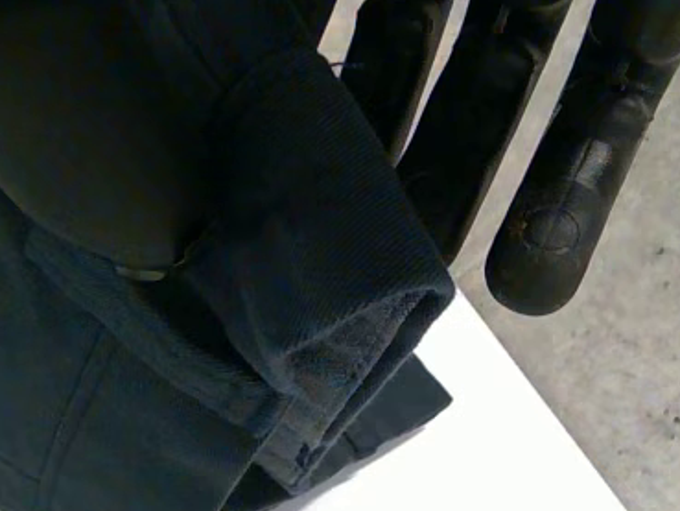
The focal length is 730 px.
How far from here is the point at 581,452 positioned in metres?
0.610

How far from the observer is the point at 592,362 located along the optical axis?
0.617 meters

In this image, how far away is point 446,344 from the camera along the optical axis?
55.3cm

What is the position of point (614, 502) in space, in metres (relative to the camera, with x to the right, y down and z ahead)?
(0.222, 0.200, 0.583)

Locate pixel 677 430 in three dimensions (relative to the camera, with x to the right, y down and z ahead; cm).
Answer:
(26.8, 14.0, 58.0)

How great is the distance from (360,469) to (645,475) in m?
0.349

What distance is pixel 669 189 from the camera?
23.46 inches

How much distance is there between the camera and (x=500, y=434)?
506 mm

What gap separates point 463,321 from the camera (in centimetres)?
61.8

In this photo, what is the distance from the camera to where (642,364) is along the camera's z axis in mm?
597

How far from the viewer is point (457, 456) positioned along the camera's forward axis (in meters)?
0.431

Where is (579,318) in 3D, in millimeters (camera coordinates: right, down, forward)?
(204, 54, 626)

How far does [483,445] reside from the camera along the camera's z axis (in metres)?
0.469
